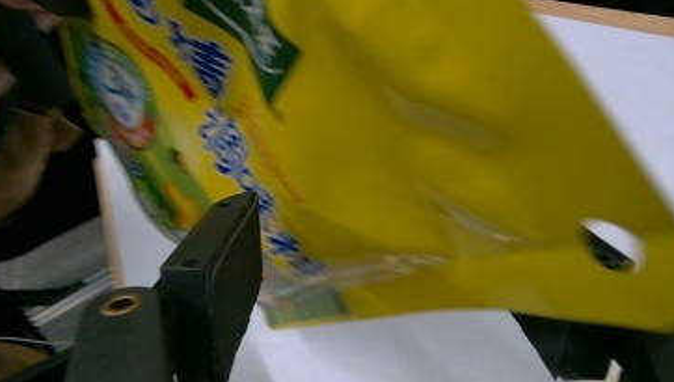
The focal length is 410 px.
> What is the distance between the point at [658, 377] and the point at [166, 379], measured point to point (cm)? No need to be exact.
7
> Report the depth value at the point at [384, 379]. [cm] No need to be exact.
21
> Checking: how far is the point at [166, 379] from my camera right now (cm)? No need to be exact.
5
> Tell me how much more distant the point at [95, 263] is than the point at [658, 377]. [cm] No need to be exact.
139
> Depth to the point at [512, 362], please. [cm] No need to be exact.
20
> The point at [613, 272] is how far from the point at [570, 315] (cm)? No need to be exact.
1
